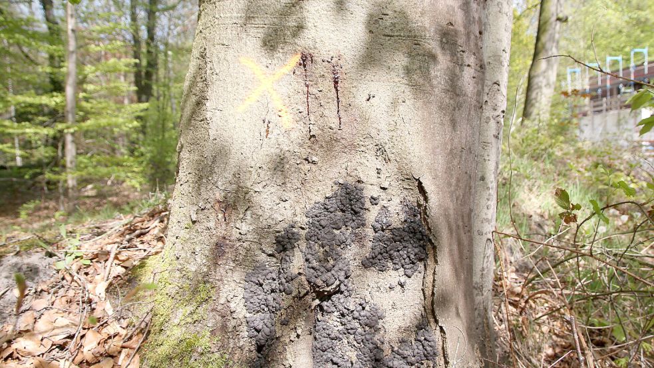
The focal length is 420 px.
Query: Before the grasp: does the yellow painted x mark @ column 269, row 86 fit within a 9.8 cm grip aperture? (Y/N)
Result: N
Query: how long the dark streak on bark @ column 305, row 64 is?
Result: About 15.8 cm
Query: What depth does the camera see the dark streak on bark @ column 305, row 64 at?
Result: About 77.1 cm
